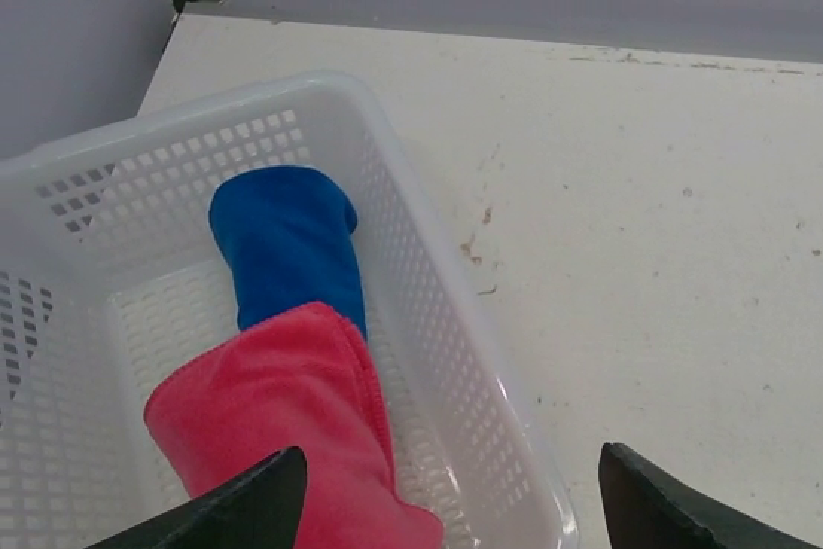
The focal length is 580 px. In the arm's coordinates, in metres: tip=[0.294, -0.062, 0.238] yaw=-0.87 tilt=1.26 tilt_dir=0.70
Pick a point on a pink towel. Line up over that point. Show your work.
Pink towel: pixel (292, 383)
Going straight down, the gripper lands at: (470, 547)
Gap right in the image: about -0.090 m
Gap up in the image: about 0.070 m
Image right, in the arm's axes = (cos(yaw), sin(yaw)) = (cos(-0.87), sin(-0.87)) = (0.645, -0.764)
Image up, in the arm's axes = (-sin(yaw), cos(yaw)) = (0.764, 0.645)
Move = gap right * image right + gap up * image up = -0.090 * (0.645, -0.764) + 0.070 * (0.764, 0.645) = (-0.005, 0.114) m
Goal = tip + move = (0.294, -0.062) + (-0.005, 0.114) = (0.289, 0.052) m
Distance to move = sqrt((-0.005)^2 + 0.114^2) = 0.114 m
Lined up before the move (within 0.02 m)? 0.114 >= 0.02, so no
